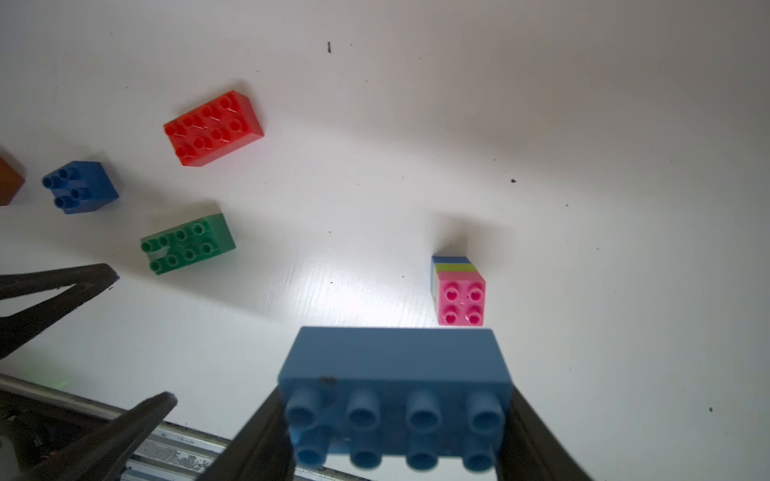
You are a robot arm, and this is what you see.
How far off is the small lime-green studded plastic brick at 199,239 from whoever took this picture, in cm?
22.7 centimetres

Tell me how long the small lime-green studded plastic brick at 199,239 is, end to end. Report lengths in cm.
7.1 centimetres

